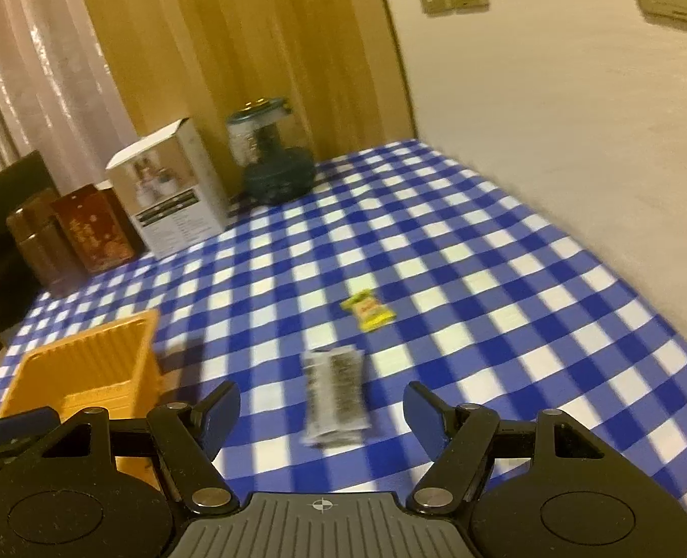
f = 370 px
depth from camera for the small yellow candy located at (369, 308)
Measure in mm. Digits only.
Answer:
357
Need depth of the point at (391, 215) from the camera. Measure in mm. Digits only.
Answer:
499
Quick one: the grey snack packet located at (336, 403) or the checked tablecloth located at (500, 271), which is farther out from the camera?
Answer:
checked tablecloth
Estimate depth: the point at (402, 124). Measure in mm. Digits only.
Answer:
706
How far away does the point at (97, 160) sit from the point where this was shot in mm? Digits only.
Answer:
1305
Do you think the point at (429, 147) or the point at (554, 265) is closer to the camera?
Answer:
point at (554, 265)
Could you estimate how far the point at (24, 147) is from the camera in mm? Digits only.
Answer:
1126
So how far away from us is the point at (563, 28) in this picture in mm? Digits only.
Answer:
250
